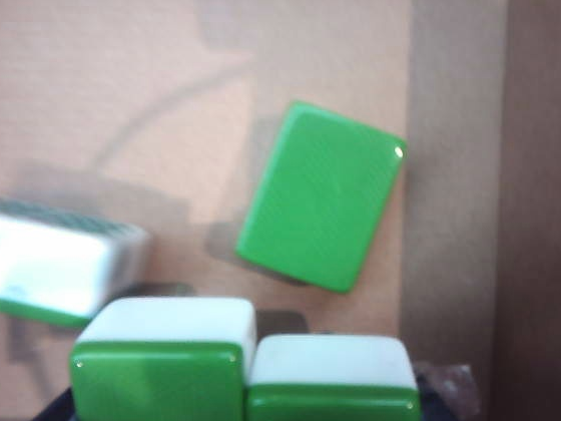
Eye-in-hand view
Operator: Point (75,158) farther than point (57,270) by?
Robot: 33 millimetres
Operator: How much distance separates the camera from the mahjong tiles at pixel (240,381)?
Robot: 83 millimetres
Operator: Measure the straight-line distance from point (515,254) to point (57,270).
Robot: 120 millimetres
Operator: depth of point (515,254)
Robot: 129 millimetres
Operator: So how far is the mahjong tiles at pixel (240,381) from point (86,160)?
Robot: 87 millimetres
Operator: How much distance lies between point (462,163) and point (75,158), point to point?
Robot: 116 millimetres
